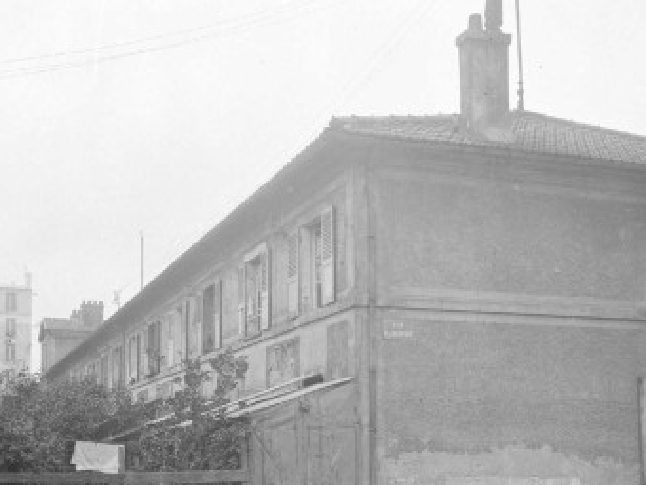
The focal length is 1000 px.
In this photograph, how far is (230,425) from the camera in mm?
14216

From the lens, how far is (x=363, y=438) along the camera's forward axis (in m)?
14.3

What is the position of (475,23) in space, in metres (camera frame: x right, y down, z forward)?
(2.60, -3.72, 17.55)

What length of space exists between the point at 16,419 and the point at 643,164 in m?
10.6

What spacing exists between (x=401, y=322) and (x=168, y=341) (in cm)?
1396

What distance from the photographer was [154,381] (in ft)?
91.2

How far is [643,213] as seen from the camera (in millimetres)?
17009

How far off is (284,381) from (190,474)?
4560mm

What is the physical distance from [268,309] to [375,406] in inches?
185

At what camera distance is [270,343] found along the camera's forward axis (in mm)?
18216

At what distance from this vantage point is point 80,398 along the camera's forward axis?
17421mm

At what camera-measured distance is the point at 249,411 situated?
14.7 m

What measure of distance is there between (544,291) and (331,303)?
340 cm

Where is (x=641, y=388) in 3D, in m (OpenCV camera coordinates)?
(5.17, 2.39, 16.37)

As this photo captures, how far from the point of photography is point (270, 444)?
13.6 m

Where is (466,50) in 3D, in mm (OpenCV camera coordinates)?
(2420, -3237, 17359)

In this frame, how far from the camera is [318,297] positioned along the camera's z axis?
54.0ft

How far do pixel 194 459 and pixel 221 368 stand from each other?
1.82m
